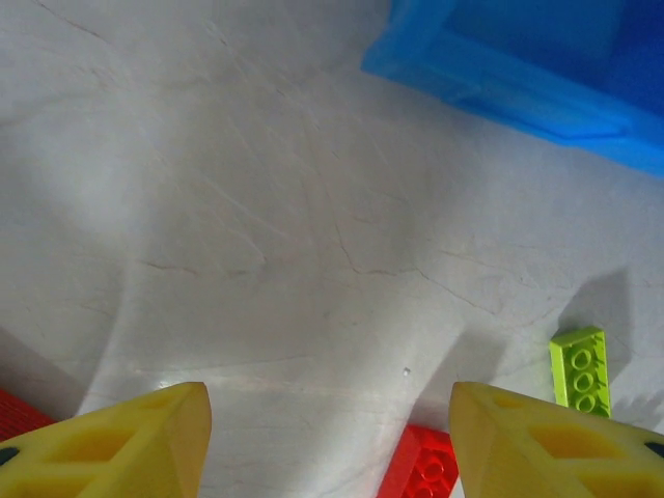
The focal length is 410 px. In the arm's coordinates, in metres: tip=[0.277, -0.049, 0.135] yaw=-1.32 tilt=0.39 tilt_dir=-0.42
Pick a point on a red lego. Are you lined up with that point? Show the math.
Red lego: pixel (422, 471)
Spot straight below the gripper: (269, 285)
Gap right in the image: about 0.079 m
Gap up in the image: about -0.107 m
Image right, in the arm's axes = (cos(yaw), sin(yaw)) = (cos(-1.32), sin(-1.32)) = (0.248, -0.969)
Image up, in the arm's axes = (-sin(yaw), cos(yaw)) = (0.969, 0.248)
Move = gap right * image right + gap up * image up = 0.079 * (0.248, -0.969) + (-0.107) * (0.969, 0.248) = (-0.084, -0.103) m
Goal = tip + move = (0.277, -0.049) + (-0.084, -0.103) = (0.193, -0.152) m
Distance to move = sqrt((-0.084)^2 + (-0.103)^2) = 0.133 m
Lined up (within 0.02 m)? 0.133 >= 0.02, so no
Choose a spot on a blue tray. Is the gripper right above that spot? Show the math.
Blue tray: pixel (515, 61)
Spot straight below the gripper: (269, 285)
Gap right in the image: about 0.089 m
Gap up in the image: about 0.096 m
Image right, in the arm's axes = (cos(yaw), sin(yaw)) = (cos(-1.32), sin(-1.32)) = (0.248, -0.969)
Image up, in the arm's axes = (-sin(yaw), cos(yaw)) = (0.969, 0.248)
Move = gap right * image right + gap up * image up = 0.089 * (0.248, -0.969) + 0.096 * (0.969, 0.248) = (0.115, -0.062) m
Goal = tip + move = (0.277, -0.049) + (0.115, -0.062) = (0.392, -0.111) m
Distance to move = sqrt(0.115^2 + (-0.062)^2) = 0.131 m
Lined up (within 0.02 m)? 0.131 >= 0.02, so no
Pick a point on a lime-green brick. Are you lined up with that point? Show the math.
Lime-green brick: pixel (579, 350)
Spot straight below the gripper: (269, 285)
Gap right in the image: about 0.185 m
Gap up in the image: about -0.050 m
Image right, in the arm's axes = (cos(yaw), sin(yaw)) = (cos(-1.32), sin(-1.32)) = (0.248, -0.969)
Image up, in the arm's axes = (-sin(yaw), cos(yaw)) = (0.969, 0.248)
Move = gap right * image right + gap up * image up = 0.185 * (0.248, -0.969) + (-0.050) * (0.969, 0.248) = (-0.003, -0.192) m
Goal = tip + move = (0.277, -0.049) + (-0.003, -0.192) = (0.274, -0.241) m
Distance to move = sqrt((-0.003)^2 + (-0.192)^2) = 0.192 m
Lined up (within 0.02 m)? 0.192 >= 0.02, so no
